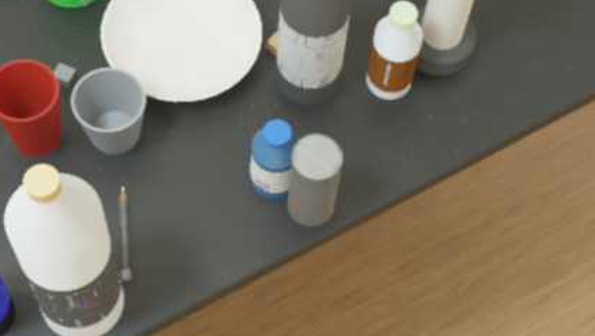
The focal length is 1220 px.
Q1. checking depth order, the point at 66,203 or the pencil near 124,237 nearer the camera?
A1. The point at 66,203 is in front.

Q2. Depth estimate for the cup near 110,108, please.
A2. Roughly 1.42 metres.

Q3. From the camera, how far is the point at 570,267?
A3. Its depth is about 2.22 metres.

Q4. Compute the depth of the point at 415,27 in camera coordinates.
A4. Roughly 1.36 metres from the viewpoint.

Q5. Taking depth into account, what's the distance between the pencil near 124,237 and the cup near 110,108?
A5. Roughly 0.16 metres in a straight line.

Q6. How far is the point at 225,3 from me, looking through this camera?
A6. 1.49 metres or so.

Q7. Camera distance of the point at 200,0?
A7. The depth is 1.49 metres.

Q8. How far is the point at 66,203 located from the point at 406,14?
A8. 0.46 metres or so.

